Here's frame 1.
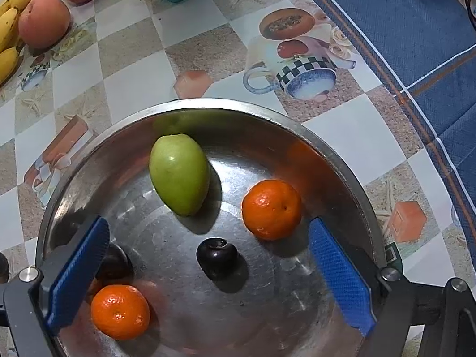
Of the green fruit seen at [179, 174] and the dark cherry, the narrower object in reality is the dark cherry.
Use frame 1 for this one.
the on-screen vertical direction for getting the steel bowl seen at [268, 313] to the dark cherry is up
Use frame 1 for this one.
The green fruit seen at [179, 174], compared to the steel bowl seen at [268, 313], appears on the left side in the image.
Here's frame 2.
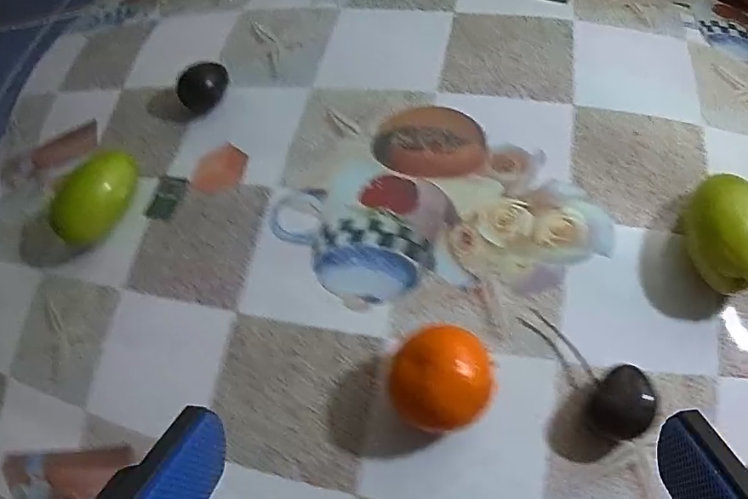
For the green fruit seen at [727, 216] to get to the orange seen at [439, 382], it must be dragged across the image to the left.
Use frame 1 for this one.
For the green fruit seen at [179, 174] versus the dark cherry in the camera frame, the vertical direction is up.
